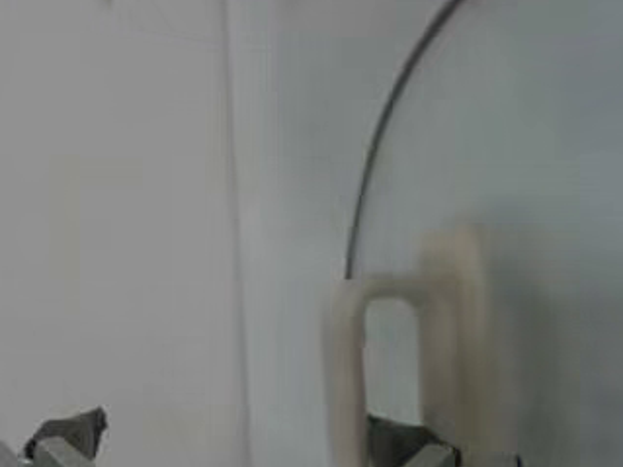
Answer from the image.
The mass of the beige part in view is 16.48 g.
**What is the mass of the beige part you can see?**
16.48 g

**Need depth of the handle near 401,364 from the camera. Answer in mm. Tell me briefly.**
Somewhere near 309 mm.

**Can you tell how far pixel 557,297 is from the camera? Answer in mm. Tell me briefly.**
About 220 mm from the camera.

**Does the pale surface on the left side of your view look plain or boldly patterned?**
Plain

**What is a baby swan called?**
A cygnet

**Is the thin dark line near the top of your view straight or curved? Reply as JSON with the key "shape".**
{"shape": "curved"}

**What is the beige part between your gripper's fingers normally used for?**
Holding or pulling something

